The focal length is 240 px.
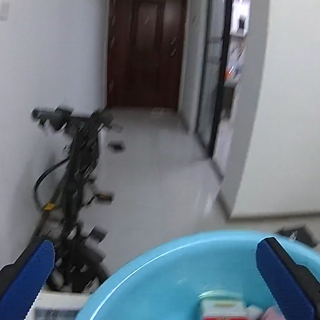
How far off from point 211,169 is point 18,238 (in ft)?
5.522

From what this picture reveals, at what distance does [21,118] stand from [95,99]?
1.562 m

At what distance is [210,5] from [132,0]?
53.54 inches

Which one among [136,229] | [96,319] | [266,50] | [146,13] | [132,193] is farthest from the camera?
[146,13]

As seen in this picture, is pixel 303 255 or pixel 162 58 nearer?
pixel 303 255

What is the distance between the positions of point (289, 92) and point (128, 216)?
1.217 meters

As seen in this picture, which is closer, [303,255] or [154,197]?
[303,255]

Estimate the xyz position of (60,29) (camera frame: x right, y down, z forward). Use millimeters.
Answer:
(-643, -864, 1335)

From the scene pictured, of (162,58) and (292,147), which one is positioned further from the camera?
(162,58)

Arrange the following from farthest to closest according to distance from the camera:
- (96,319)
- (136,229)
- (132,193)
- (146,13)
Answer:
1. (146,13)
2. (132,193)
3. (136,229)
4. (96,319)

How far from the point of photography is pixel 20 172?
1.055 m

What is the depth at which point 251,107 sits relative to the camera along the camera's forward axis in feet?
4.190

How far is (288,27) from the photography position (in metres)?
1.016

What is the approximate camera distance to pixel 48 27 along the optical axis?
3.781ft

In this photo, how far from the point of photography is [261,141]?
1326mm

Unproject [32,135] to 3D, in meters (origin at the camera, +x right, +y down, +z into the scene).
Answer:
(-0.679, -0.134, 1.164)

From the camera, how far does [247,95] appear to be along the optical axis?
131.5 cm

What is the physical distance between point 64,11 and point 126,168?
4.410ft

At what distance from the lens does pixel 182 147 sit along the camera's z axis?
2.593m

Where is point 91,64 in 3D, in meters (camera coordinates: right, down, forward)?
(-0.649, -0.914, 2.119)

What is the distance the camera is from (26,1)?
2.755ft

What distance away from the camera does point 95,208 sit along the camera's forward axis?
4.979ft

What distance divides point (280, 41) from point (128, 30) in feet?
8.666
